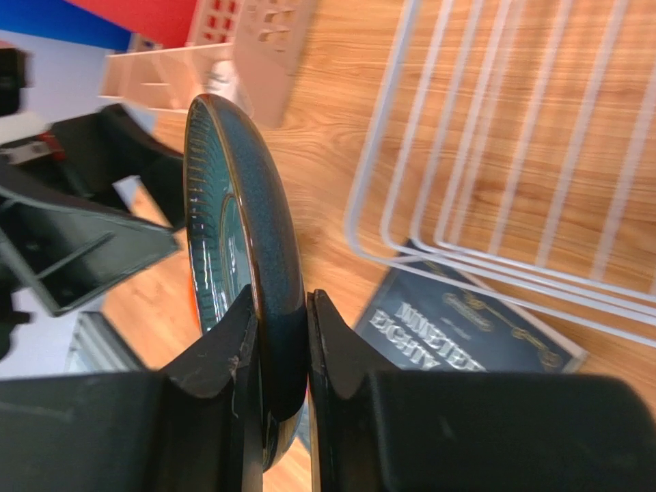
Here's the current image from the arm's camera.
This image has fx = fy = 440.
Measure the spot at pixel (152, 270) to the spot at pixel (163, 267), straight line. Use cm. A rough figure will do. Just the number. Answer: 3
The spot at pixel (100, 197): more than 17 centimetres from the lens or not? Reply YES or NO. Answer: YES
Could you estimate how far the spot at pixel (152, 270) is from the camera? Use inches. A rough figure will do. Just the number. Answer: 25
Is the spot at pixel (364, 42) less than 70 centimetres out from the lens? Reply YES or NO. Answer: YES
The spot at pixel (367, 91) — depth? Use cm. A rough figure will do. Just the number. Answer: 43
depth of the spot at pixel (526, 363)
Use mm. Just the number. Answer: 289
